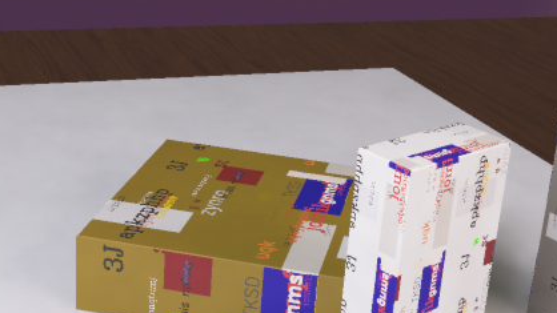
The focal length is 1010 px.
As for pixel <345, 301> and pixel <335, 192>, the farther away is pixel <335, 192>.
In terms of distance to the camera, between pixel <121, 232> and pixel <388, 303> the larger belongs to pixel <121, 232>.
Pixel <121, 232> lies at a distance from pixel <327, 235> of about 14.4 cm.
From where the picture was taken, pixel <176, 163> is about 82.9 cm away.
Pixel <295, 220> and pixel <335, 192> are 6.5 cm apart.
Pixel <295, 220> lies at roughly 74.2 cm from the camera.
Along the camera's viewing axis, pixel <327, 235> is 72.3 cm out.
